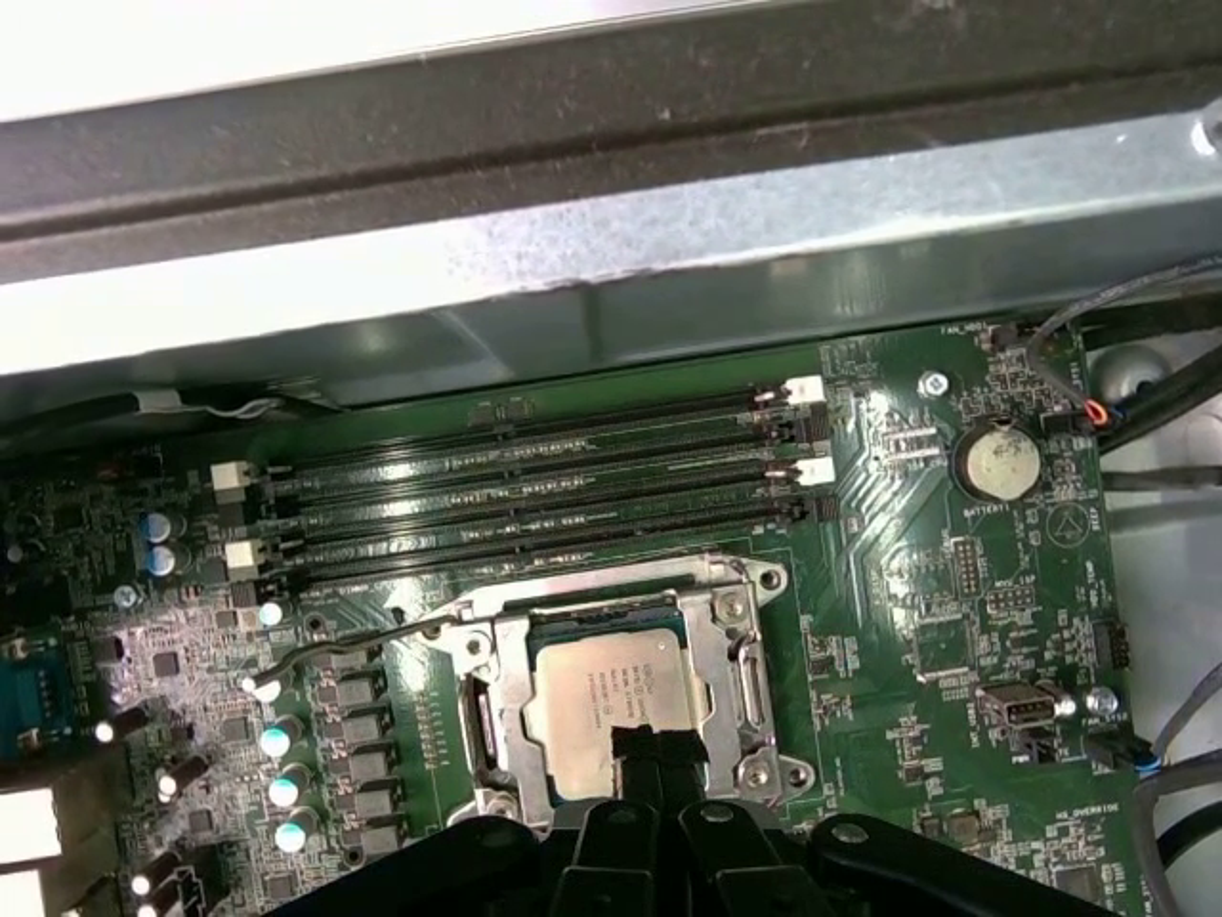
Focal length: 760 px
width across the coin battery - 2 cm
camera range to the cover - 20 cm
camera-to-cpu distance - 20 cm
